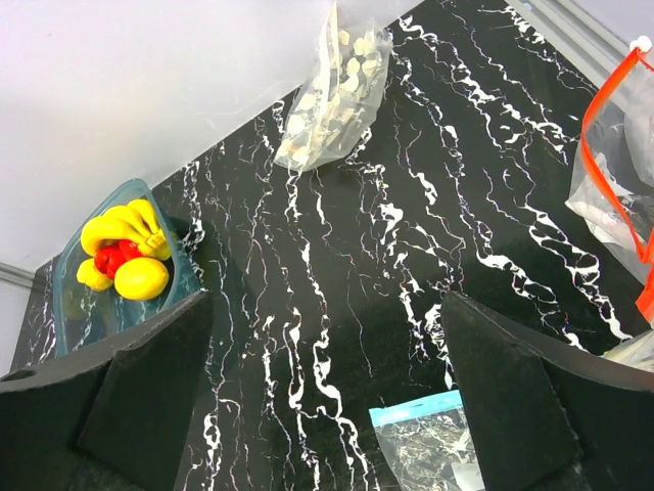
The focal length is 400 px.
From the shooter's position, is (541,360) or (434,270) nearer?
(541,360)

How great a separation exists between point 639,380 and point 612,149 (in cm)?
35.6

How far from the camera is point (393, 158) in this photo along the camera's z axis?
0.530 metres

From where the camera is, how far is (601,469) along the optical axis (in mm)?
66

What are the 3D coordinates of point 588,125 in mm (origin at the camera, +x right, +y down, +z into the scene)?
(213, -103, 328)

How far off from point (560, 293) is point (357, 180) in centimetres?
28.7

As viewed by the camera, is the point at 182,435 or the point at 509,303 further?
the point at 509,303

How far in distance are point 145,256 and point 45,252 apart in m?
0.465

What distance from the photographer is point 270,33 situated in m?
0.638

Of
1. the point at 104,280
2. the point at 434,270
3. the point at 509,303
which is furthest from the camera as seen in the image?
the point at 104,280

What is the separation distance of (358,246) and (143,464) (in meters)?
0.415

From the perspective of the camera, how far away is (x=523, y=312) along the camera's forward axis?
0.369 m

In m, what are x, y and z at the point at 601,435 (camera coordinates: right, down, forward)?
(0.043, 0.030, 0.064)

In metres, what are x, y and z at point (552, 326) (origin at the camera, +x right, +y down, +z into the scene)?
(0.196, 0.068, 0.352)

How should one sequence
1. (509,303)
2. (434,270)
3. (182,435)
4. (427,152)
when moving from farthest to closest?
1. (427,152)
2. (434,270)
3. (509,303)
4. (182,435)

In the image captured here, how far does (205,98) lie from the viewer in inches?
27.67

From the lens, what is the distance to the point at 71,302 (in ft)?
2.325

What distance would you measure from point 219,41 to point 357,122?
27.6cm

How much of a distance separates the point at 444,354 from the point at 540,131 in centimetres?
26.6

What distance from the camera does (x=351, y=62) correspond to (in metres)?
0.582

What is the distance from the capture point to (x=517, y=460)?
0.303ft

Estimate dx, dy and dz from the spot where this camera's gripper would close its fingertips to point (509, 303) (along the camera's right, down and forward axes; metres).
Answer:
(0.171, 0.031, 0.230)

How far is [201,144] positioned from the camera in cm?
77.8

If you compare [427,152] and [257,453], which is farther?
[427,152]

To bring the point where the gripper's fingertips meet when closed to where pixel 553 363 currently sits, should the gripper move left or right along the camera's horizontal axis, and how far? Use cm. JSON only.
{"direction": "right", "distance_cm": 4.8}

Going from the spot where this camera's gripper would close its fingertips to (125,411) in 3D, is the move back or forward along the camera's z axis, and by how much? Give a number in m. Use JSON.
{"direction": "back", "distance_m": 0.062}

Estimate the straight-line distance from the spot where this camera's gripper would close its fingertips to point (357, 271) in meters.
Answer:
0.335
